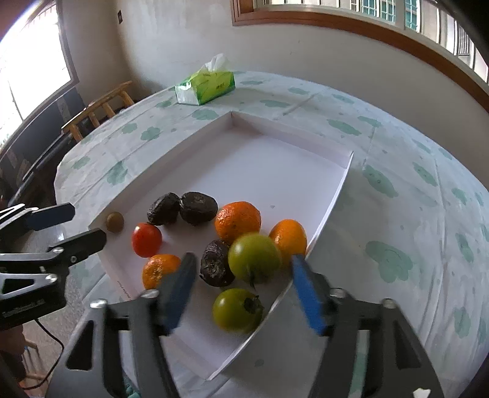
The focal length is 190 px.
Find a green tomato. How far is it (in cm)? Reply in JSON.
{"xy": [254, 258], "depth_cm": 11.8}
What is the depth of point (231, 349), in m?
0.122
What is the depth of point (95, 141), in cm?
37.6
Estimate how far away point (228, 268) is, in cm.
13.8
